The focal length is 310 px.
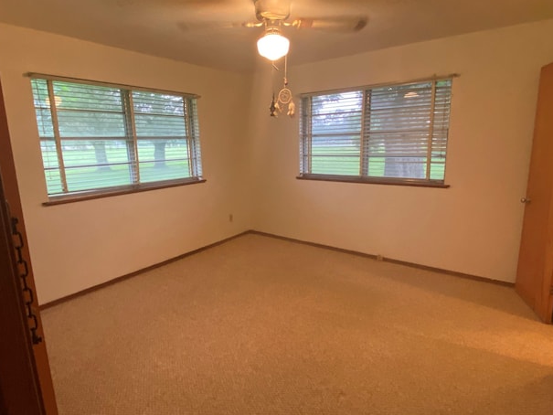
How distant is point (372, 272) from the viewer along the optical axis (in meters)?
3.51

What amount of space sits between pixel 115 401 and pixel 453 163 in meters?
3.43

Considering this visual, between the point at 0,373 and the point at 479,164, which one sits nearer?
the point at 0,373

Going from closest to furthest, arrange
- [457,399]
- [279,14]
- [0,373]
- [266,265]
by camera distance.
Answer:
[0,373] < [457,399] < [279,14] < [266,265]

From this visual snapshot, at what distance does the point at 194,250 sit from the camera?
4211mm

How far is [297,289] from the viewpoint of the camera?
10.3 ft

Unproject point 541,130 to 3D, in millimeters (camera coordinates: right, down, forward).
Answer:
(2164, -632, 2608)

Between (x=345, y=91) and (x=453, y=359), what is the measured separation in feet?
9.55

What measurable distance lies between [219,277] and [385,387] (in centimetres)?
202

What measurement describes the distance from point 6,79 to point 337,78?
3196 millimetres

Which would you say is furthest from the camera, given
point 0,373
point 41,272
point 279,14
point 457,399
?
point 41,272

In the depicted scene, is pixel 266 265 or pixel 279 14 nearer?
pixel 279 14

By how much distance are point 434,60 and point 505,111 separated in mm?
813

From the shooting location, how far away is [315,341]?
2331 millimetres

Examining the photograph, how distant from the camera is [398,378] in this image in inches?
77.8

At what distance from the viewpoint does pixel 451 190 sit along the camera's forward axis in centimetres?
327

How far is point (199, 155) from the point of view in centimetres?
410

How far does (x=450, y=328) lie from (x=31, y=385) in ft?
8.68

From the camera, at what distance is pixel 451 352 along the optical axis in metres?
2.20

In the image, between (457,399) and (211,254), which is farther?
(211,254)

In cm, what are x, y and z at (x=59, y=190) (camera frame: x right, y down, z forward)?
(-202, -16, 289)

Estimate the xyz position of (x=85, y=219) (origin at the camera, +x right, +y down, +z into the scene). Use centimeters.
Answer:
(-187, 12, 305)

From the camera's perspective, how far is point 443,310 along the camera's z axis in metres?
2.73
